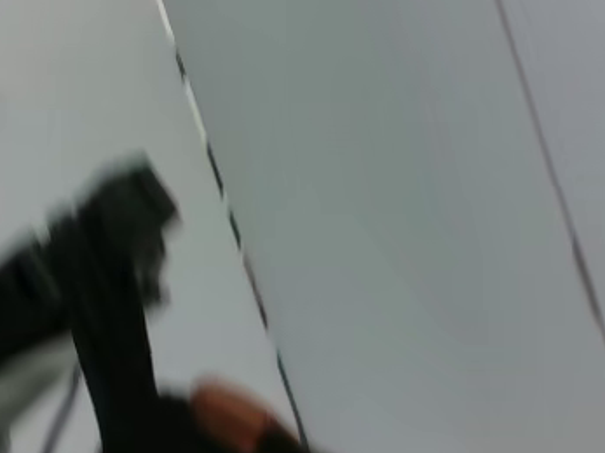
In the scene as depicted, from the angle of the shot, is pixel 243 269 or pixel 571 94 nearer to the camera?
pixel 571 94

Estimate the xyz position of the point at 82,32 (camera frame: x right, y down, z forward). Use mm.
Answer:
(-199, -176, 941)

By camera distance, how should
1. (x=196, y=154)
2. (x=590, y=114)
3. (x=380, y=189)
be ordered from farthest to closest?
(x=196, y=154), (x=380, y=189), (x=590, y=114)

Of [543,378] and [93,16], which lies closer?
[543,378]

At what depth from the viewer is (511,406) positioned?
2.554 feet

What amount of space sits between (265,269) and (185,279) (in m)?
0.08

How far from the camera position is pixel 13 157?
0.91m

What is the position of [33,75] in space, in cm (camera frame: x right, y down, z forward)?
(-23.7, -13.3, 91.7)

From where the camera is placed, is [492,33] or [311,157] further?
[311,157]

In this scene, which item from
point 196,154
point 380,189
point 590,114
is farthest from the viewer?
point 196,154

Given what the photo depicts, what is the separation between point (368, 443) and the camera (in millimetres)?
934

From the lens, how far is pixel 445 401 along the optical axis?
835mm

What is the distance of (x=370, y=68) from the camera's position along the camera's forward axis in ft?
2.56

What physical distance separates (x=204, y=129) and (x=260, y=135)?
0.09 m

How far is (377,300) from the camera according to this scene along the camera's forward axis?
0.86m

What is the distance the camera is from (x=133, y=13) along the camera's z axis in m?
0.97

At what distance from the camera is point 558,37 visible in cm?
63.6

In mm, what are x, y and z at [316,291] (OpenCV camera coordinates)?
(12, 57, 924)

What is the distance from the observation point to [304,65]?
33.07 inches

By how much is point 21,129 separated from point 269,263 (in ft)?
0.83

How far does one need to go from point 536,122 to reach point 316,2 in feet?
0.72

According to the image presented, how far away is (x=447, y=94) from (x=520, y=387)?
0.21 meters

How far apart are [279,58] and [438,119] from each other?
0.18 metres
